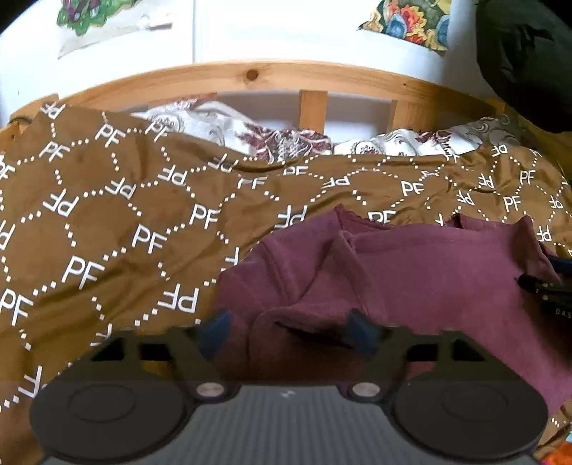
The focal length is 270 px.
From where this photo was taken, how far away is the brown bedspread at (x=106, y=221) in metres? That's 0.204 meters.
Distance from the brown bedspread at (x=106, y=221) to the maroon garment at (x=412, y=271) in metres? It comes to 0.299 meters.
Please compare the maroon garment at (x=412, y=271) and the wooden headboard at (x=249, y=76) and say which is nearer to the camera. The nearer one is the maroon garment.
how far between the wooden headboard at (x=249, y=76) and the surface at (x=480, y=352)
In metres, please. It's about 0.450 meters.
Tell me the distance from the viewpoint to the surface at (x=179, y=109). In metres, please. 0.349 meters.
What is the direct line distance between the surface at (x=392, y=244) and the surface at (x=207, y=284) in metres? Best guess: 0.184 meters.
